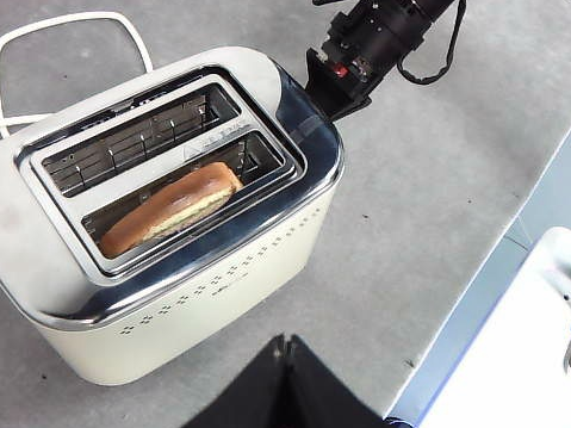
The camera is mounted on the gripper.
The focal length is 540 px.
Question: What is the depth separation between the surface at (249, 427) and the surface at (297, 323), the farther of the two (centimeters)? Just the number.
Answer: 43.0

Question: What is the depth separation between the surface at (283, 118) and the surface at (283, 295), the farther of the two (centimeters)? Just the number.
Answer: 12.2

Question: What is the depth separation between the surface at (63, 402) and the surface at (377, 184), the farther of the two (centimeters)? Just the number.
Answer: 14.8

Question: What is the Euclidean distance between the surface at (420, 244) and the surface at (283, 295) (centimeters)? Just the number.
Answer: 16.0

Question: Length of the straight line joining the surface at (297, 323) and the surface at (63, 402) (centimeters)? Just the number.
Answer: 21.6

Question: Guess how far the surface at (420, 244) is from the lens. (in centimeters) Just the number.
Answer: 57.4

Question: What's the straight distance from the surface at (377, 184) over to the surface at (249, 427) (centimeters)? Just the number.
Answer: 53.6

